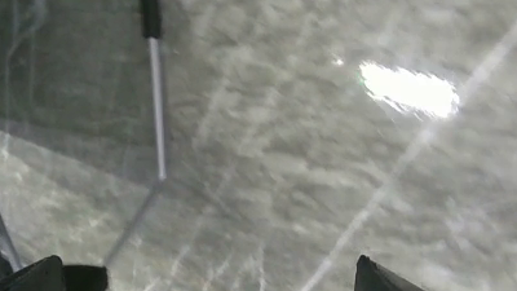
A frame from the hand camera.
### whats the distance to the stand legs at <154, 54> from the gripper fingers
7.5 in

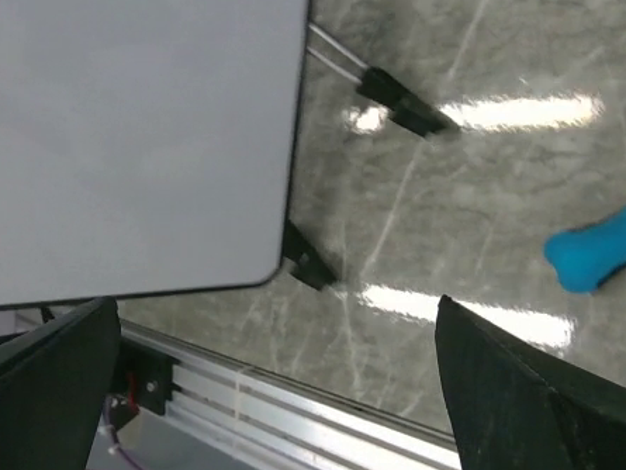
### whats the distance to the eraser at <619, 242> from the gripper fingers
9.5 in

